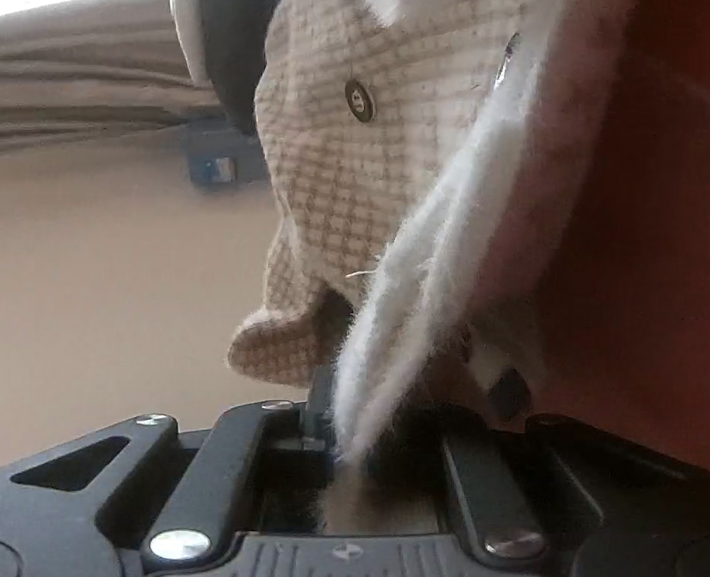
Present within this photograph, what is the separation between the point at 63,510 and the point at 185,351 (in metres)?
1.455

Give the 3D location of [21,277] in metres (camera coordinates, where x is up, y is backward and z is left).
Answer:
(0.017, -1.501, 1.001)

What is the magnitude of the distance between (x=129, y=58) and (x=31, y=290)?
0.855 m

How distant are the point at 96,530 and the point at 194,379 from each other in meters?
1.409

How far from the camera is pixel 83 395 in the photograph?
131.3 cm

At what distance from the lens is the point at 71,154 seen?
6.107ft

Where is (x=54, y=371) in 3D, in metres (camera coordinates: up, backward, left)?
(-0.229, -1.335, 0.782)

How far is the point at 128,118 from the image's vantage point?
6.132 feet

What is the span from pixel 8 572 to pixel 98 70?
2.071 metres

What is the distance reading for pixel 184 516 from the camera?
65 millimetres

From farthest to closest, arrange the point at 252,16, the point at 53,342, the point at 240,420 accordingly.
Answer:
1. the point at 53,342
2. the point at 252,16
3. the point at 240,420

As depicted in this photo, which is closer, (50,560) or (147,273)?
(50,560)

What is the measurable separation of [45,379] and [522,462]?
149.9 centimetres

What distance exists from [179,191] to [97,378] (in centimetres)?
72.4

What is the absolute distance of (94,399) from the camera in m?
1.315

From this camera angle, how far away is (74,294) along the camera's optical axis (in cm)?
150.0

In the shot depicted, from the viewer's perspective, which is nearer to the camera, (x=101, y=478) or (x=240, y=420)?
(x=101, y=478)

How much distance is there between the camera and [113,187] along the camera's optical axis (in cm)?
179.1

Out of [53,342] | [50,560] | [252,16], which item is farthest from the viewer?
[53,342]

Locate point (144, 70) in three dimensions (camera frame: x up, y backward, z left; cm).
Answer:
(73.4, -174.4, 72.1)

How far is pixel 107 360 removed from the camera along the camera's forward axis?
1.392 metres

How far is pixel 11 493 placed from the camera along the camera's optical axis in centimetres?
6.3

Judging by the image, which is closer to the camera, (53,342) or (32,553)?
(32,553)
